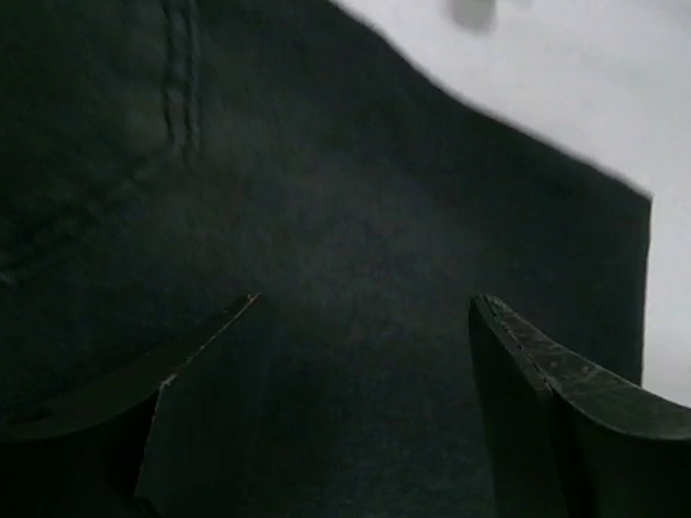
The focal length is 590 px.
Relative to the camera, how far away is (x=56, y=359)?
184 mm

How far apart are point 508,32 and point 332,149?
0.135 meters

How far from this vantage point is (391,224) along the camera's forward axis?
0.245m

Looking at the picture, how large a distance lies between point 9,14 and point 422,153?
0.512ft

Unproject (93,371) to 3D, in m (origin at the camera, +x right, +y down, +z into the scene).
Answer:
(-0.077, 0.035, 0.188)

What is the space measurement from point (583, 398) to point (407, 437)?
176 mm

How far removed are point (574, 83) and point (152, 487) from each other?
1.039 ft

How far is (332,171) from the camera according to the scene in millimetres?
233

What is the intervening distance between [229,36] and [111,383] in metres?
0.159

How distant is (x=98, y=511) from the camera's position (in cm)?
6.8

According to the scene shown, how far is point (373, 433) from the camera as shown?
23.7cm

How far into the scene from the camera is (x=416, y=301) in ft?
0.823

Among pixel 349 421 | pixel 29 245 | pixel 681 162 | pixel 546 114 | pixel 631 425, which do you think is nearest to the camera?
pixel 631 425

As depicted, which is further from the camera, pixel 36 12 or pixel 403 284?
pixel 403 284

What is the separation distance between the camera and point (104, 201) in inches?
7.63

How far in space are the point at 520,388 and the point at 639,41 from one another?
0.348 m

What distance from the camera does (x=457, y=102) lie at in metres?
0.269

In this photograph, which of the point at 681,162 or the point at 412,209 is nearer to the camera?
the point at 412,209

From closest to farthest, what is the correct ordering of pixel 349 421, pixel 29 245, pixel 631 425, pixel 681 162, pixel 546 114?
1. pixel 631 425
2. pixel 29 245
3. pixel 349 421
4. pixel 546 114
5. pixel 681 162

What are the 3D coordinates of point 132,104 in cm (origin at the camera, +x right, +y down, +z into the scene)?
(-7.1, -5.2, 20.0)

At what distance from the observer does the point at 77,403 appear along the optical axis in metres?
0.084

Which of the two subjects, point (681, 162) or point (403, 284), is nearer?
point (403, 284)

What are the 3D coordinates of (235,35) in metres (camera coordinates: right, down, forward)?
(-0.040, -0.083, 0.217)
